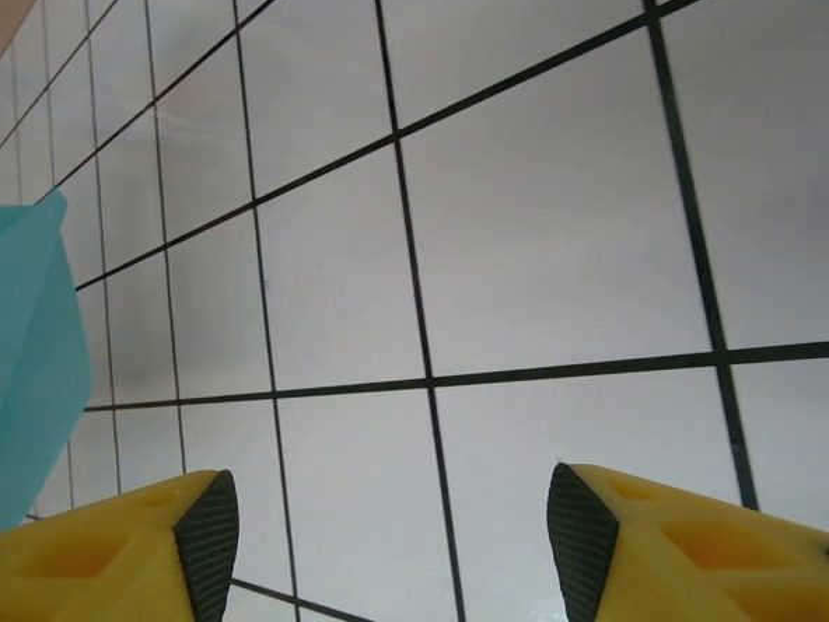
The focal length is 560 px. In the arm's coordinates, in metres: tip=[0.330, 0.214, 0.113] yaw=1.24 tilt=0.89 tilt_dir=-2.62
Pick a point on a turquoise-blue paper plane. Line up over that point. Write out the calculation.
Turquoise-blue paper plane: pixel (11, 370)
Spot straight below the gripper: (619, 420)
Offset right in the picture ≈ -0.241 m
Offset up in the picture ≈ 0.013 m
Picture right, in the arm's axes = (cos(yaw), sin(yaw)) = (cos(1.24), sin(1.24)) = (0.325, 0.946)
Picture up, in the arm's axes = (-sin(yaw), cos(yaw)) = (-0.946, 0.325)
Move = offset right × picture right + offset up × picture up = -0.241 × (0.325, 0.946) + 0.013 × (-0.946, 0.325) = (-0.091, -0.224) m
Goal = tip + move = (0.330, 0.214) + (-0.091, -0.224) = (0.239, -0.010) m
Distance to move = √((-0.091)² + (-0.224)²) = 0.242 m
Lined up already (within 0.02 m)? 0.242 ≥ 0.02, so no
